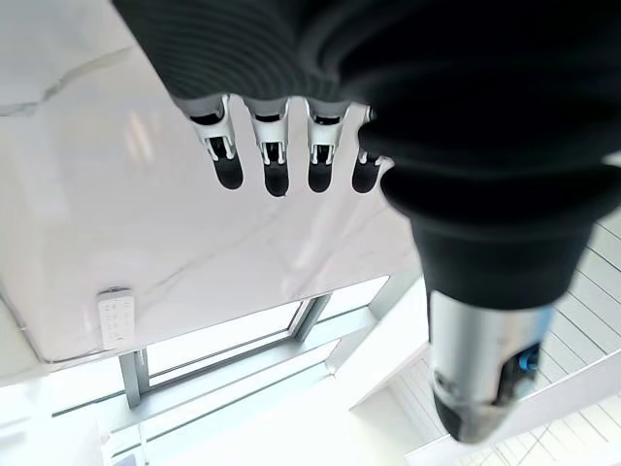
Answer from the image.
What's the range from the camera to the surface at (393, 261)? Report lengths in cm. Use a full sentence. The range from the camera to the surface at (393, 261) is 128.3 centimeters.
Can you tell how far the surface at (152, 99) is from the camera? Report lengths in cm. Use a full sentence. From the lens, the surface at (152, 99) is about 42.1 centimeters away.
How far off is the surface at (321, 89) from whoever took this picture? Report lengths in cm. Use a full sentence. Seen from the camera, the surface at (321, 89) lies at a depth of 7.1 centimeters.
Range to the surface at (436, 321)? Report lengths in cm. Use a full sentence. The camera is separated from the surface at (436, 321) by 6.6 centimeters.
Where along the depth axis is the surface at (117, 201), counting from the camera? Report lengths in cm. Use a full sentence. The z-distance from the camera to the surface at (117, 201) is 50.1 centimeters.
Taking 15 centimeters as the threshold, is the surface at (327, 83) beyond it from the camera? No.
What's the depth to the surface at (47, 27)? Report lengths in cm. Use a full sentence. The depth of the surface at (47, 27) is 32.2 centimeters.
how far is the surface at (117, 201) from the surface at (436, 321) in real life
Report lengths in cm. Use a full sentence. The surface at (436, 321) and the surface at (117, 201) are 57.0 centimeters apart.
